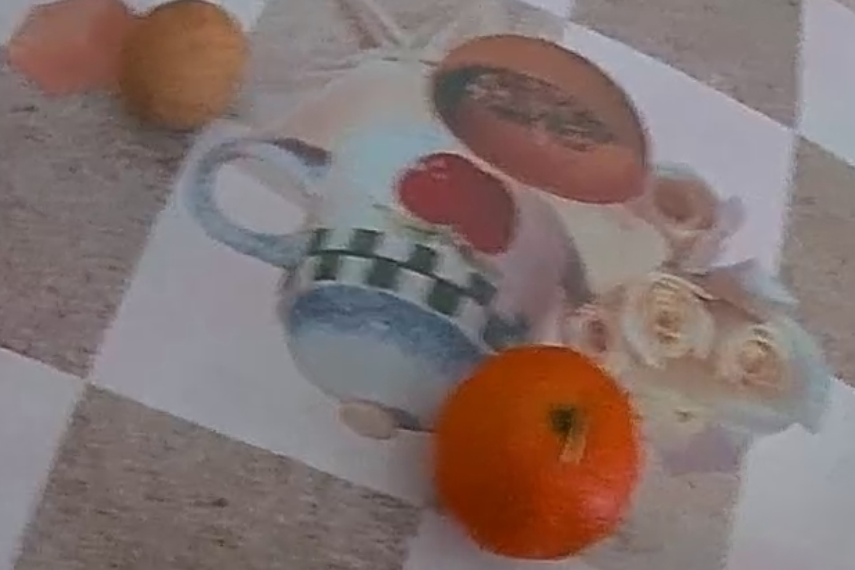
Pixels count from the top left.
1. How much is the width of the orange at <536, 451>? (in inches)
Somewhere near 1.5 in.
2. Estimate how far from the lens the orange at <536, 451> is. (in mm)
It's 134 mm away.
